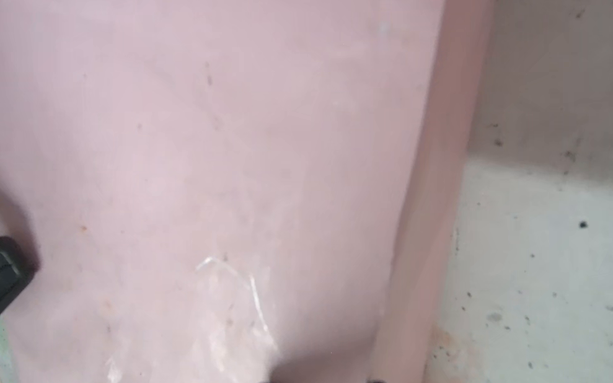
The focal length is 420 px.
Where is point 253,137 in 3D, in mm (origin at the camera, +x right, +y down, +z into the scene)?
(-10, -9, 75)

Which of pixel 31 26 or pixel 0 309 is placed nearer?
pixel 31 26

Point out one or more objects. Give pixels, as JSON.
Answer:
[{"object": "clear tape", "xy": [232, 321]}]

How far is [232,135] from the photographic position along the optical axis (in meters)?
0.078

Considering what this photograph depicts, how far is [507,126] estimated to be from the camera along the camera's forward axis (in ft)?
0.419

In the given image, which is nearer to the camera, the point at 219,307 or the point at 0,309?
the point at 219,307

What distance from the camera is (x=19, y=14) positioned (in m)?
0.099

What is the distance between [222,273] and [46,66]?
6.3 cm

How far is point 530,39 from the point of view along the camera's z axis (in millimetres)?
119

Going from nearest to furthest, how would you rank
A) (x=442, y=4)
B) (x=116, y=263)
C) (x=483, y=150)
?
(x=442, y=4)
(x=116, y=263)
(x=483, y=150)

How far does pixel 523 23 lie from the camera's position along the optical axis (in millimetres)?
119

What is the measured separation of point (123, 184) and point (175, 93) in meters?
0.030

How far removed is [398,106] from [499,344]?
120 mm

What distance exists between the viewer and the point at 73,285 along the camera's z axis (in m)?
0.123

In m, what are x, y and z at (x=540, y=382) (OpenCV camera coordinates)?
(0.081, 0.061, 0.144)

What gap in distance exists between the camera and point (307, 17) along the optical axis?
62mm

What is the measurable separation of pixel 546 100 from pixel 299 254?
0.093 meters

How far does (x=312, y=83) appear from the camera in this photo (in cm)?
6.6
